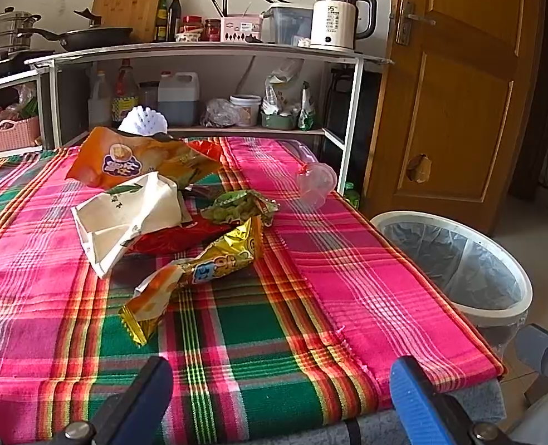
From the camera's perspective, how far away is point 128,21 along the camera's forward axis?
1147 mm

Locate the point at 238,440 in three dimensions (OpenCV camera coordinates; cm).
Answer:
(-1.7, 10.0, 13.5)

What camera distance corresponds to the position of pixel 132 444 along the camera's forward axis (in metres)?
0.068

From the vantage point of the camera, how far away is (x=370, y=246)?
0.313 metres

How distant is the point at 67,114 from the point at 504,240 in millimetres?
2160

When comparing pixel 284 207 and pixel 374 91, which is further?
pixel 374 91

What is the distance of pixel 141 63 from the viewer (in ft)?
4.123

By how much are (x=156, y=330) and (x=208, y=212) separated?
11.2 centimetres

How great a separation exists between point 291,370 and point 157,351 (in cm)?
7.8

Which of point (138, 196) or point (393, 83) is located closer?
point (138, 196)

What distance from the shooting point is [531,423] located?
208 millimetres

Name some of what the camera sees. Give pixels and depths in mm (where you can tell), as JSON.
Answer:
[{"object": "clear plastic cup", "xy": [316, 179]}, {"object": "wooden door", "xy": [458, 54], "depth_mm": 1094}, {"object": "plaid cloth", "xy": [6, 304], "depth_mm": 196}, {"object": "gold wrapper", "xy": [196, 276], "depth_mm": 211}, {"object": "kettle", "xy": [341, 18], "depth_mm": 937}]

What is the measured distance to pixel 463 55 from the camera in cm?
110.0

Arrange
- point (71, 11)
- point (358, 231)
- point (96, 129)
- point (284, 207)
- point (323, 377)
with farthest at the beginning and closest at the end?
point (71, 11) → point (284, 207) → point (358, 231) → point (96, 129) → point (323, 377)

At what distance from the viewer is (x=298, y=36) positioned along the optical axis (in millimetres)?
1156

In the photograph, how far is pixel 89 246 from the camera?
0.237 meters

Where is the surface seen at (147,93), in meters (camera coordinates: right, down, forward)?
(-0.510, -0.540, 1.264)

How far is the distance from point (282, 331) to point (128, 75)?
1.327 metres
